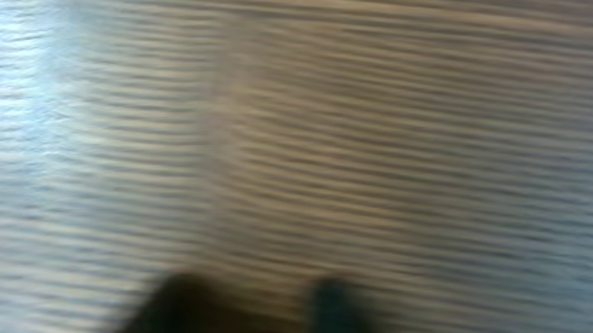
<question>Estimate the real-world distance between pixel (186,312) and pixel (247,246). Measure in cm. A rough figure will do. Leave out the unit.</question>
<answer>2</answer>
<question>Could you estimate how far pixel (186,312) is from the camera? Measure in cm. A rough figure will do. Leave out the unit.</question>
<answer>10</answer>
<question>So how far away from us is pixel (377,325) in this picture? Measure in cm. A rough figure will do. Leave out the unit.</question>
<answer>7</answer>
